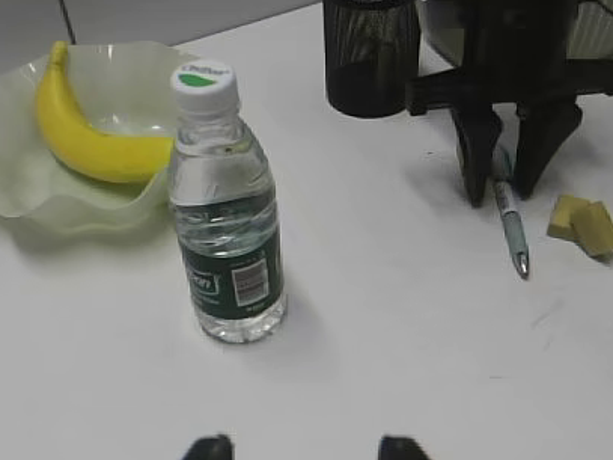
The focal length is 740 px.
If a push sent the banana sliding away from the small yellow block at <594, 228>, which direction would it head from the camera's viewpoint, right or left?
A: right B: left
Answer:
B: left
If the banana were pushed to the left in the image, would it end up nearer the photo's centre?
A: yes B: no
Answer:
B: no
After turning the image a quarter turn clockwise, would the small yellow block at <594, 228> sit above or below the bottle at <219, 175>?
A: above B: below
Answer:
B: below
